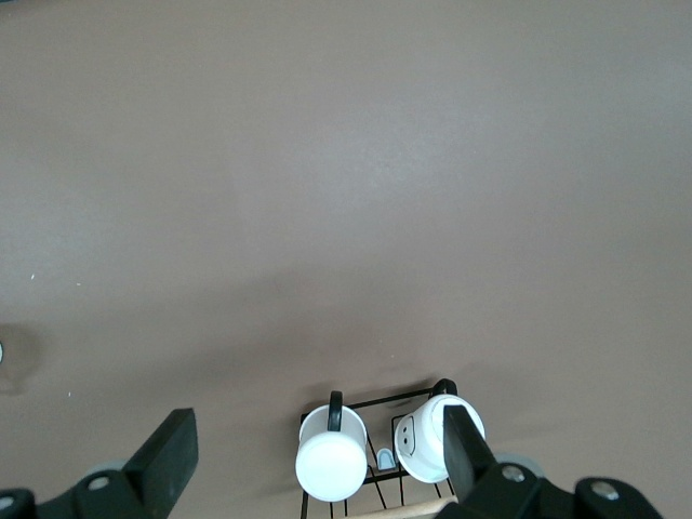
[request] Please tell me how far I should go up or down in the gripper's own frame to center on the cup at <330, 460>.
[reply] 211 mm down
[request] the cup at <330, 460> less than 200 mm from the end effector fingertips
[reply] no
